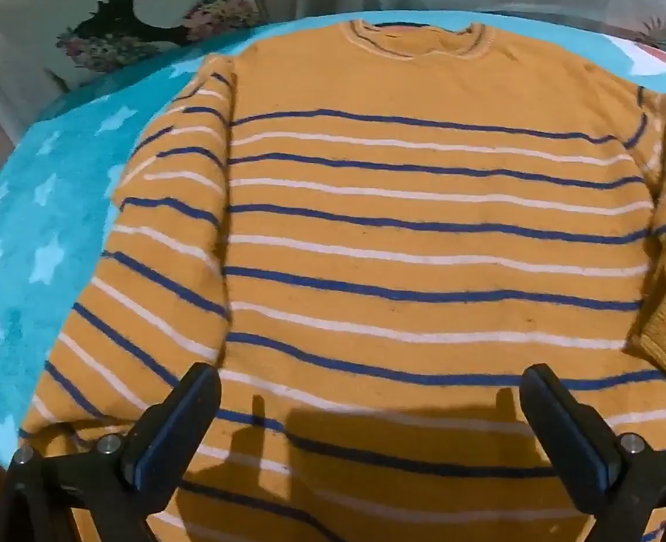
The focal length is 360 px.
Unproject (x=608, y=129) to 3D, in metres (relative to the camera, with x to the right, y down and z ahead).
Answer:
(0.196, -0.103, 0.187)

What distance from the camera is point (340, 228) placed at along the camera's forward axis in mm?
192

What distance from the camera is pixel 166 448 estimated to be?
0.244 feet

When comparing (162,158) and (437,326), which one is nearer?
(437,326)

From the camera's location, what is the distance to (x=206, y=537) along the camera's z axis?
5.04 inches

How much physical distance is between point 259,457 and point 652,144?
1.074ft

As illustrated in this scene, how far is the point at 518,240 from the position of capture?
16.9 cm

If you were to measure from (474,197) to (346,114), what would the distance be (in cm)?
10.5

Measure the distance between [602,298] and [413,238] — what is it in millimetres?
107

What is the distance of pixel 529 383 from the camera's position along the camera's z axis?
0.096 meters

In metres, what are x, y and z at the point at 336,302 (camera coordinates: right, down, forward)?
(0.002, 0.015, 0.174)

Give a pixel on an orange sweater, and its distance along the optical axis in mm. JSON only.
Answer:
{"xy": [404, 233], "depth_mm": 184}

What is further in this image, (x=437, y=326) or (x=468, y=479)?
(x=437, y=326)

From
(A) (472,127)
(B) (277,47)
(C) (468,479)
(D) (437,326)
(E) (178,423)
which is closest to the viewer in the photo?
(E) (178,423)

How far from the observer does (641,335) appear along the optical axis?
122 mm

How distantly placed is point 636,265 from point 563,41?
0.269 m

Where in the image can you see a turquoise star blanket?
(37, 233)

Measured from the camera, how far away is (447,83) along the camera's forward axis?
0.755 ft

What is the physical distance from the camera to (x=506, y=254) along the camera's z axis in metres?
0.167
